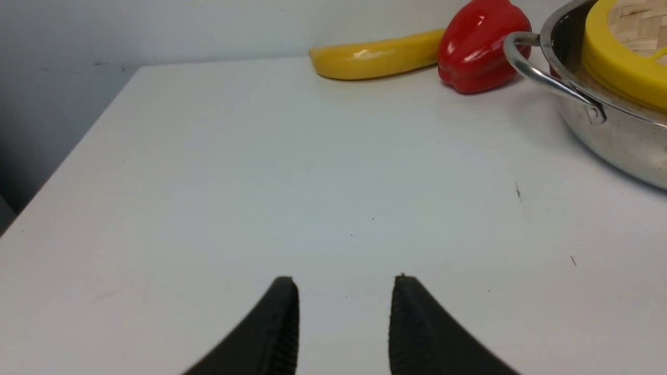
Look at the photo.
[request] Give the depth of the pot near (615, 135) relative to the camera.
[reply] 0.309m
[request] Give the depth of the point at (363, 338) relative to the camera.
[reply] 0.257m
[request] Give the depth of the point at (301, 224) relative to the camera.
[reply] 0.329m
